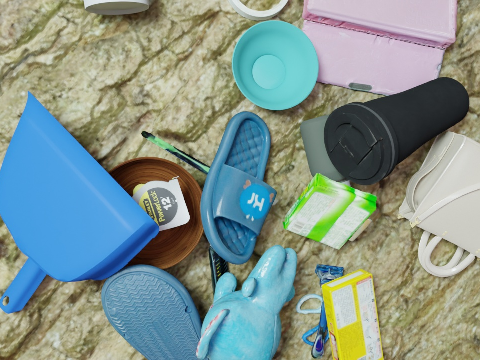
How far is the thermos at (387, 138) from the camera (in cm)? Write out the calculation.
Edge pixels: (325, 147), (469, 106)
Physical size across the view ≈ 20.3 cm
Apparent size = √((469 − 325)² + (147 − 106)²) = 150 px
Focal length ≈ 460 px
Depth = focal length × physical size ÷ apparent size = 460 × 20.3 ÷ 150 = 62.3 cm
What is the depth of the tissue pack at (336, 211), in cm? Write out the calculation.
Edge pixels: (297, 199), (363, 224)
Physical size across the view ≈ 9.9 cm
Apparent size = √((363 − 297)² + (224 − 199)²) = 71 px
Depth = focal length × physical size ÷ apparent size = 460 × 9.9 ÷ 71 = 64.1 cm
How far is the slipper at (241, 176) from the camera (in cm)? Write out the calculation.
Edge pixels: (266, 124), (214, 252)
Physical size across the view ≈ 18.4 cm
Apparent size = √((266 − 214)² + (252 − 124)²) = 138 px
Depth = focal length × physical size ÷ apparent size = 460 × 18.4 ÷ 138 = 61.3 cm
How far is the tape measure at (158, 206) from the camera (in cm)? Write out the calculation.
Edge pixels: (153, 180), (168, 229)
Physical size across the view ≈ 6.4 cm
Apparent size = √((168 − 153)² + (229 − 180)²) = 51 px
Depth = focal length × physical size ÷ apparent size = 460 × 6.4 ÷ 51 = 57.7 cm
